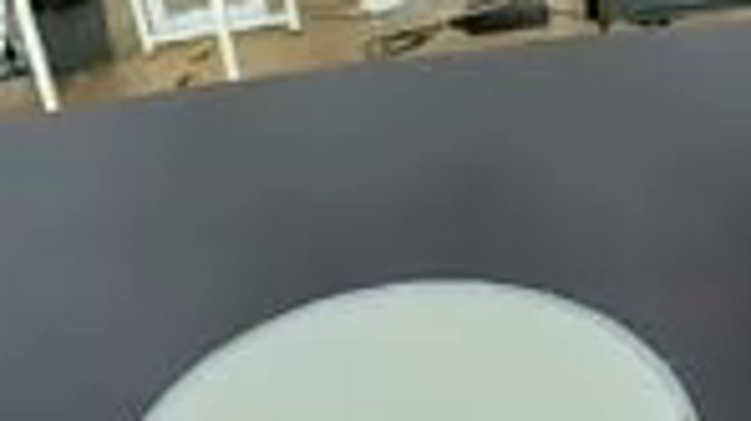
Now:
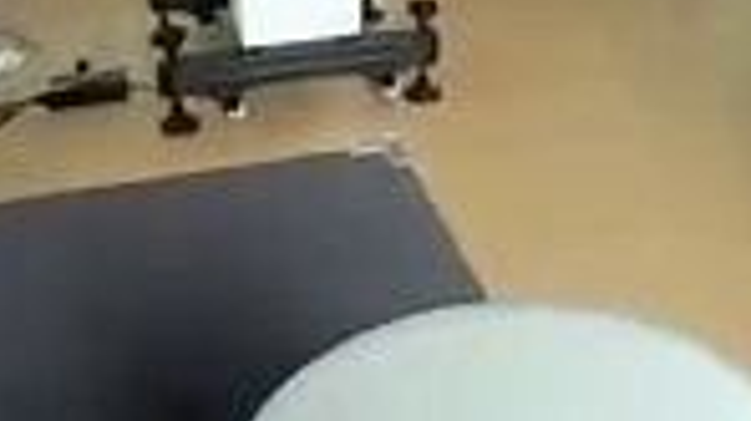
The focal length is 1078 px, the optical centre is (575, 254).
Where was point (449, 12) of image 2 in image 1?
out of view
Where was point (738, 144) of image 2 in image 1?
out of view
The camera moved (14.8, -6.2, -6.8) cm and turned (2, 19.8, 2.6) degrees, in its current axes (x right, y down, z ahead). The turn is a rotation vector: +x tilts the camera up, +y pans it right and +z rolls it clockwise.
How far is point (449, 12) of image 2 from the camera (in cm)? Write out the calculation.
In image 1: out of view, so can't triangulate
Depth by eye ≈ 314.4 cm
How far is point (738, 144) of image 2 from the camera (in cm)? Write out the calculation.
In image 1: out of view, so can't triangulate
Depth by eye ≈ 252.7 cm
